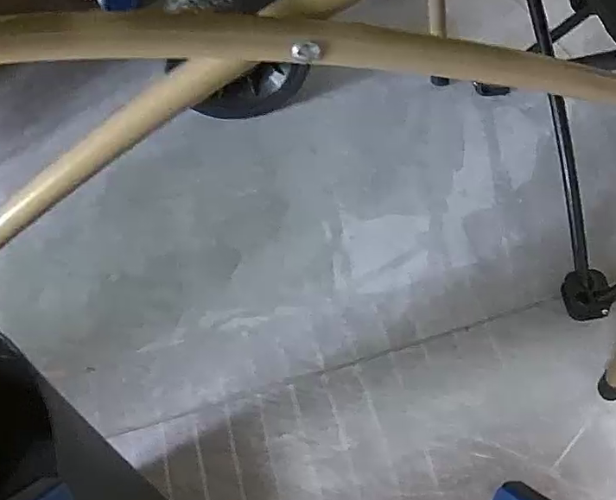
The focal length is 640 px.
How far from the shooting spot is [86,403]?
0.56 m

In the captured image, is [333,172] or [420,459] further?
[333,172]

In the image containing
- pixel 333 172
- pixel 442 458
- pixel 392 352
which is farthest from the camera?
pixel 333 172

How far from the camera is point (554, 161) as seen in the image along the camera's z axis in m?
0.66

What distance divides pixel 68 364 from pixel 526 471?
0.43 m

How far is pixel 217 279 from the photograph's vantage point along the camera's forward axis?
623 mm

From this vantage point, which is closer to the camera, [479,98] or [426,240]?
[426,240]

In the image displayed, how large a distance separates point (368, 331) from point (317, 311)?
0.05 meters

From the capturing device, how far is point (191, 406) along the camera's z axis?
543 mm

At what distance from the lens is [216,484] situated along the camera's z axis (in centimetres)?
49.5

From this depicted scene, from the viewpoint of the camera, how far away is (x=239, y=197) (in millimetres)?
683

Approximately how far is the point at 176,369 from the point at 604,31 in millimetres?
684

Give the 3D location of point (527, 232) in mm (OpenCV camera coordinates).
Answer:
(213, -20, 604)

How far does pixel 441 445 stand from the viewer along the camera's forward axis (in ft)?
1.61

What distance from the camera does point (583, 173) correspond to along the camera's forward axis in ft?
2.10

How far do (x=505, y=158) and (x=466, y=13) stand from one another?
29.4 cm

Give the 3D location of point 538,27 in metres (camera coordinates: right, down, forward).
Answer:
(0.207, -0.206, 0.534)

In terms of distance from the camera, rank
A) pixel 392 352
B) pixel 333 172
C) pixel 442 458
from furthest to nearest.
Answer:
pixel 333 172 → pixel 392 352 → pixel 442 458

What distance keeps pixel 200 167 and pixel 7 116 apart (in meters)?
0.37

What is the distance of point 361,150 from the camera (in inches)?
27.56

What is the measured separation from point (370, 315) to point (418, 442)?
0.417 feet

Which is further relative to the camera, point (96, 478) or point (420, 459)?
point (420, 459)

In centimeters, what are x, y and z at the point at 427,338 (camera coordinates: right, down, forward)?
(10.4, 7.5, 55.0)
